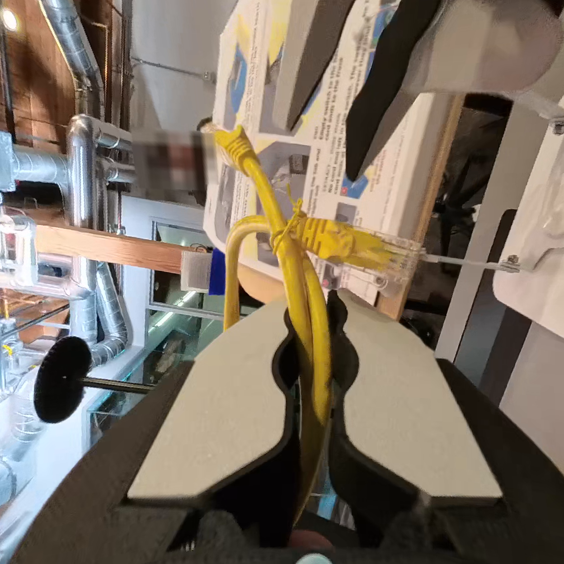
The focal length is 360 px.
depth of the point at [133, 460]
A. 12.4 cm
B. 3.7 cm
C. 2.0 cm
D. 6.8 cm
D
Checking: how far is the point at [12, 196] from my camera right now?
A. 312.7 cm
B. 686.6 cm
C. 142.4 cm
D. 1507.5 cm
A
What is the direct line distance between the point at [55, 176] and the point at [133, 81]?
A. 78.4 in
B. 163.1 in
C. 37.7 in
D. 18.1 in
A
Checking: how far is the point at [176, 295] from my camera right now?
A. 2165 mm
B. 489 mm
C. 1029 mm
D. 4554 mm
D
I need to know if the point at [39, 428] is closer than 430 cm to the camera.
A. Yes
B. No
A
